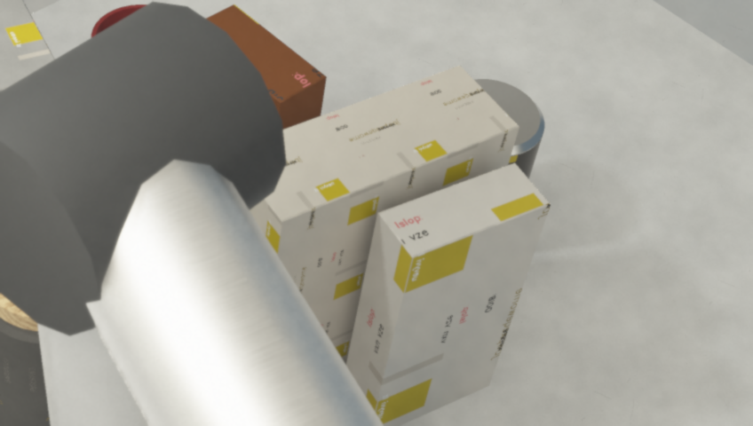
how far behind point 77,146, depth-wise, is point 587,390? Reply in plain English.
From the viewpoint, point 587,390 is farther than point 77,146 by approximately 46.5 cm.

Give me the depth of the box at 443,292. Reply in plain English.
Along the camera's viewing axis, the box at 443,292 is 80.7 cm out.

I'd like the distance from the camera to point 28,349. Reply in plain English.
From the viewpoint of this photo, point 28,349 is 77.3 cm away.

